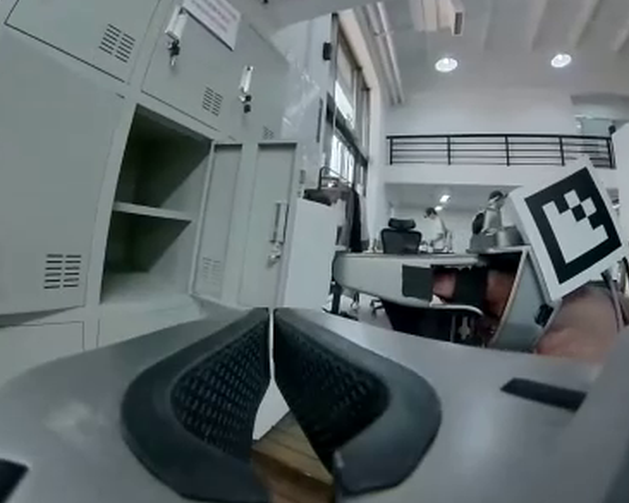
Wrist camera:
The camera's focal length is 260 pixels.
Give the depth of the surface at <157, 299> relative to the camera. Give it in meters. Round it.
Around 0.55 meters
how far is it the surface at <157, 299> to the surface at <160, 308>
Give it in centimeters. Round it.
Around 2 centimeters
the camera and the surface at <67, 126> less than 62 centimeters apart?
Yes
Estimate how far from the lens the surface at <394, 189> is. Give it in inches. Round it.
Around 251 inches
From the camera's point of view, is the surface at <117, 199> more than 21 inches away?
Yes
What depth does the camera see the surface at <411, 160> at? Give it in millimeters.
Around 6193 millimeters
